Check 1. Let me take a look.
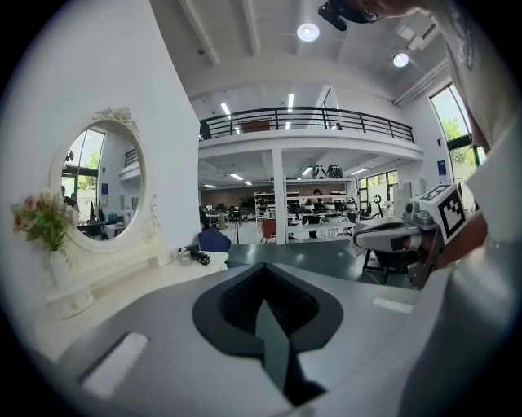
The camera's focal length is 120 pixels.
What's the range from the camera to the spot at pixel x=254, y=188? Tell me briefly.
Around 573 centimeters.
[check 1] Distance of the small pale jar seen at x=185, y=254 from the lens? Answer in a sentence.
It's about 58 centimeters away.
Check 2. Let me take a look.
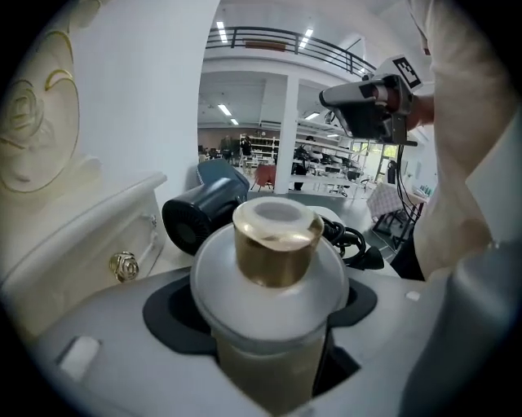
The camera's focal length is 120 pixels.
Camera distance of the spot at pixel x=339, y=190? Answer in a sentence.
The depth is 337 centimeters.
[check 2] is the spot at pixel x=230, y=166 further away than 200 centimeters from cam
No
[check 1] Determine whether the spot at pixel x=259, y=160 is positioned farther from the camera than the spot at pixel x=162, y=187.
Yes
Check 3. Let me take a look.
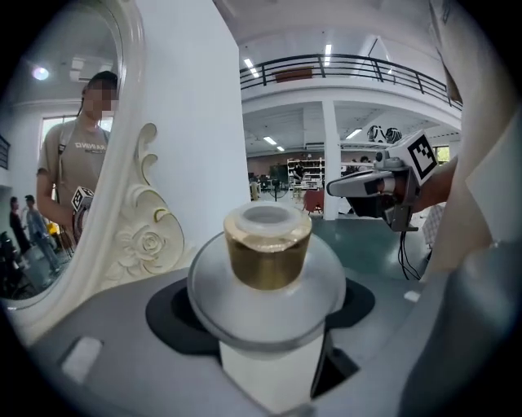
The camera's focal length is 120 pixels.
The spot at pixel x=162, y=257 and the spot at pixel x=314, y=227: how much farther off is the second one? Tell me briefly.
Around 198 centimeters deeper.
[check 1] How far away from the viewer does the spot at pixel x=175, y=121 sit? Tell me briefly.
77 centimeters.
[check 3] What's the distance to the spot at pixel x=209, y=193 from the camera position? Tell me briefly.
Somewhere near 41 centimeters.
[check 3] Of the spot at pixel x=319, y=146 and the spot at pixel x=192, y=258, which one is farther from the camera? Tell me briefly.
the spot at pixel x=319, y=146
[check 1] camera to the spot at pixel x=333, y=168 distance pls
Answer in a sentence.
It's roughly 285 centimeters from the lens.
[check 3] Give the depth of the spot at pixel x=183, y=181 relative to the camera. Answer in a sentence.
It's about 30 centimeters away.
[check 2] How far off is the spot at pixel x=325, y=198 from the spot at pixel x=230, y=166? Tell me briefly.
Somewhere around 263 centimeters.
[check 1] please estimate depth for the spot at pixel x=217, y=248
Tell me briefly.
About 119 centimeters.
